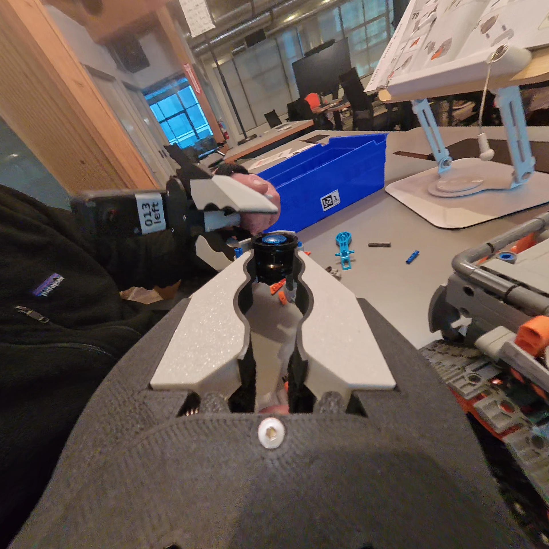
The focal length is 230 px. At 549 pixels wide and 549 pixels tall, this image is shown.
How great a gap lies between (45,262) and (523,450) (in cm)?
42.9

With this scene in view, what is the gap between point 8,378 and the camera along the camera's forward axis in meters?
0.200

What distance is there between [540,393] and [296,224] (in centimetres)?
41.2

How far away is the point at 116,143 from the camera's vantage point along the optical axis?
2.141 feet

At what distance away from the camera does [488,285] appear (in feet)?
0.352

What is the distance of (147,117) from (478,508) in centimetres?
622.9

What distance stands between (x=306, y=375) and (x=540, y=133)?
671mm

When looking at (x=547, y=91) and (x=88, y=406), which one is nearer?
(x=88, y=406)

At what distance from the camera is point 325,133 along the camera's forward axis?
1.492 metres

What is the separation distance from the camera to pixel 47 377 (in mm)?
221

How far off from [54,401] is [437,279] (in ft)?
1.355

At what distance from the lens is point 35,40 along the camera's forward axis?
1.631 ft

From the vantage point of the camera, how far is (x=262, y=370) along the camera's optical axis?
9.91 inches

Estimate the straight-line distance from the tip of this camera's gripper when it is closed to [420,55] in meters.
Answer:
0.415

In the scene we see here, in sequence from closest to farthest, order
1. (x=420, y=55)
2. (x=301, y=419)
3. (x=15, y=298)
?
(x=301, y=419), (x=15, y=298), (x=420, y=55)

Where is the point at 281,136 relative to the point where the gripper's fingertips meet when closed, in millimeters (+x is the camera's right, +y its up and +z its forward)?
(53, 1042, 1608)

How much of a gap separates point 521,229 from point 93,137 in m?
0.824

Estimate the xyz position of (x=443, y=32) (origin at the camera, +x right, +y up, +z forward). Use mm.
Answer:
(219, 314, 299)

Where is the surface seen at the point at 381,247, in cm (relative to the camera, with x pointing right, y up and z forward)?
(15.8, 4.0, 34.1)

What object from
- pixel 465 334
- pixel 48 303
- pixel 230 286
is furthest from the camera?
pixel 48 303

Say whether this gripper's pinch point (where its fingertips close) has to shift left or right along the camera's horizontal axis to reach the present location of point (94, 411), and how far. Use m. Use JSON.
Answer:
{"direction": "left", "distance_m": 0.045}

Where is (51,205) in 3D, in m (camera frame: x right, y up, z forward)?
(-2.280, 0.705, 2.350)

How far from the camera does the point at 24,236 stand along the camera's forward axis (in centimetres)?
26.6

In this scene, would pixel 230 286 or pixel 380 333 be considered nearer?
pixel 380 333

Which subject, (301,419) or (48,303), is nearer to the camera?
(301,419)

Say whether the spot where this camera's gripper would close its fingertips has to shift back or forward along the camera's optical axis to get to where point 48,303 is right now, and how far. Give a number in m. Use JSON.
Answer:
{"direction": "forward", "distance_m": 0.109}

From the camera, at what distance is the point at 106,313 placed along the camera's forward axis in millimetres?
310
